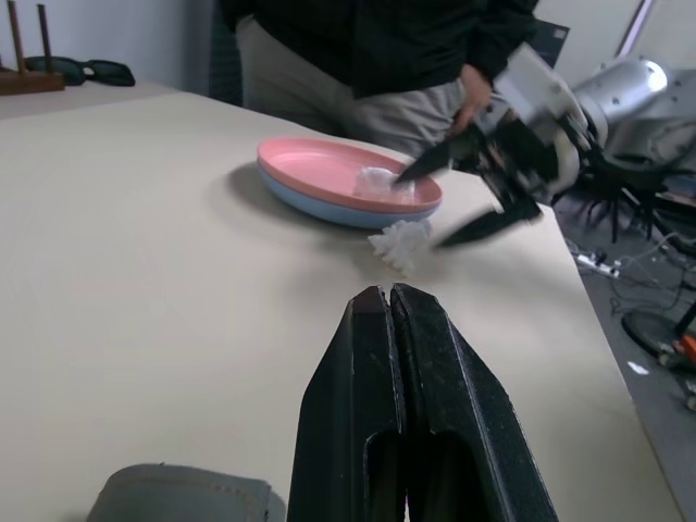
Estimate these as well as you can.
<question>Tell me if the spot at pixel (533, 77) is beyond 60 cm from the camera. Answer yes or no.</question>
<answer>No</answer>
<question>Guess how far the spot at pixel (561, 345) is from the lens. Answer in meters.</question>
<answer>Its depth is about 0.307 m.</answer>
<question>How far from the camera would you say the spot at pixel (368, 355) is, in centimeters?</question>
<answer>It's roughly 6.9 cm from the lens.</answer>
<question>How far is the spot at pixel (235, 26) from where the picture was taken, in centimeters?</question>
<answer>Its depth is about 80.5 cm.</answer>
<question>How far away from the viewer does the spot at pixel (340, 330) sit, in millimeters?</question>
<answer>77 mm or so.</answer>
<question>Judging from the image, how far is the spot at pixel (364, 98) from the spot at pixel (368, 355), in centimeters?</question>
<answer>Around 78.6 cm.</answer>
